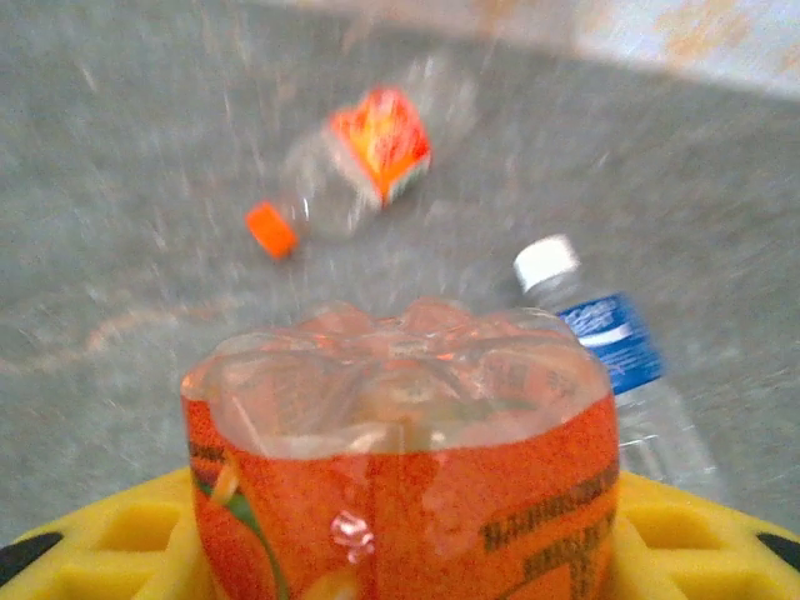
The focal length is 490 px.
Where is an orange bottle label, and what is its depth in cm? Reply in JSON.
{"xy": [384, 134], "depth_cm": 27.3}
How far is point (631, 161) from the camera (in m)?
0.341
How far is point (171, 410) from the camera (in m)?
0.275
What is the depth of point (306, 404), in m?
0.061
